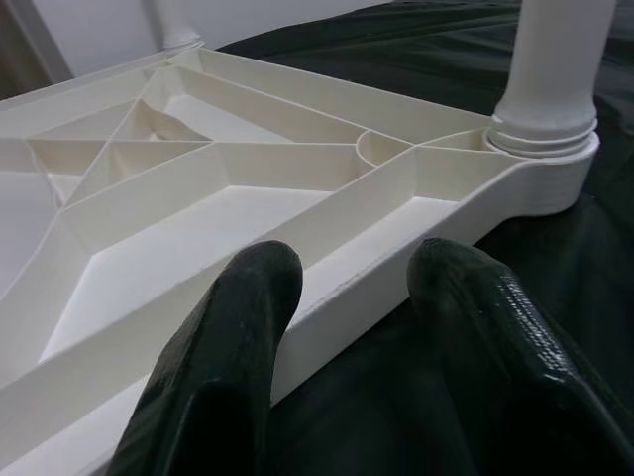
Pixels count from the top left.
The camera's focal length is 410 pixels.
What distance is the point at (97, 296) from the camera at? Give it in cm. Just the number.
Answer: 19.0
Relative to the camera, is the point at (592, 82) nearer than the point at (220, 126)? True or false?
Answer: True.
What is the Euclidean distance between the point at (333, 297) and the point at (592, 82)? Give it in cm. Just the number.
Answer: 14.9
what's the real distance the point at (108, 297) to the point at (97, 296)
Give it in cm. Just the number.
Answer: 0.6
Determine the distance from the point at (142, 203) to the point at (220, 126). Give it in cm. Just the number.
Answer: 13.6
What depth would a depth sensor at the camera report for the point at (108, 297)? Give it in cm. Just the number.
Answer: 18.8
